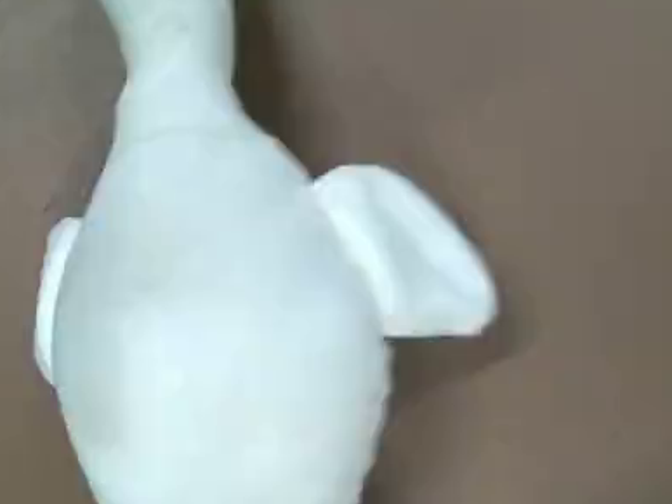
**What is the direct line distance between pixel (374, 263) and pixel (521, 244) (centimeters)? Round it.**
Just about 10 cm.

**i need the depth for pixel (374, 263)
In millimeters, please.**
About 182 mm.

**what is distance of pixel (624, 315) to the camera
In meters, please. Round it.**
Pixel (624, 315) sits about 0.25 m away.

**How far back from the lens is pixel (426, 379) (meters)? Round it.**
Depth: 0.26 m.

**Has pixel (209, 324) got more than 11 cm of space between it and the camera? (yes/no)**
yes

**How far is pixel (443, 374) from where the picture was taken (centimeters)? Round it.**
Pixel (443, 374) sits about 26 cm away.

